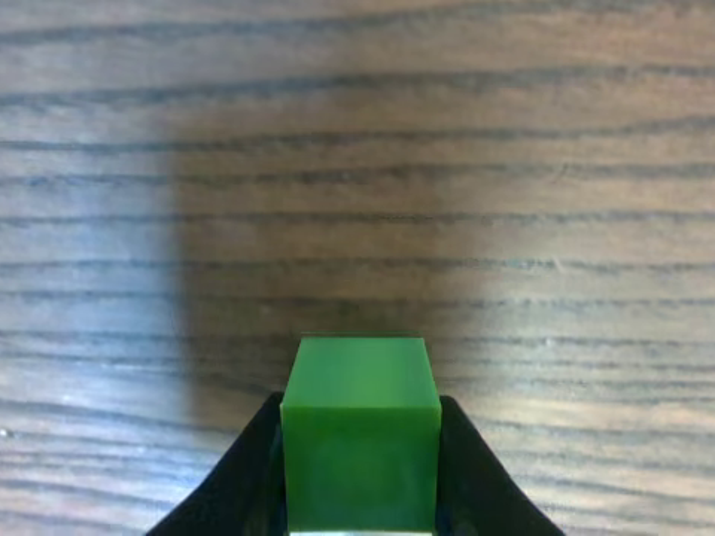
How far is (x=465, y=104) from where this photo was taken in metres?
0.093

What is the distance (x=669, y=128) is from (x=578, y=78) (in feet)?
0.069

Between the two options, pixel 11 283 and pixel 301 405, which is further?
pixel 11 283

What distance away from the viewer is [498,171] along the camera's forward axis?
0.317ft

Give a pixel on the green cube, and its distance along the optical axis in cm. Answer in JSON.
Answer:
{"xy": [361, 410], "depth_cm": 7.5}

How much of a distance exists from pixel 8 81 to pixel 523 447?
0.432ft

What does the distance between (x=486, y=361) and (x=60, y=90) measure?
0.102m

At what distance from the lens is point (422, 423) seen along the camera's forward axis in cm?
7.5

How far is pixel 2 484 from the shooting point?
114 millimetres

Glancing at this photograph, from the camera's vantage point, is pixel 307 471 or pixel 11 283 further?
pixel 11 283

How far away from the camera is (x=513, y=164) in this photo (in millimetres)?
96

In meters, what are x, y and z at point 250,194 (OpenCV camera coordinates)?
(-0.021, -0.015, 0.097)

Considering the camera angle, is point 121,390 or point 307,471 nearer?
point 307,471

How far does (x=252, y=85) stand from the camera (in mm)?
92

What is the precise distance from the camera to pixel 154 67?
0.301ft

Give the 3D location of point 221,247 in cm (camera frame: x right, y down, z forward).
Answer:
(-2.8, -0.4, 10.0)

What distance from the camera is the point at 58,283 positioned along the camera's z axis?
3.99 inches

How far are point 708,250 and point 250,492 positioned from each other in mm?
100
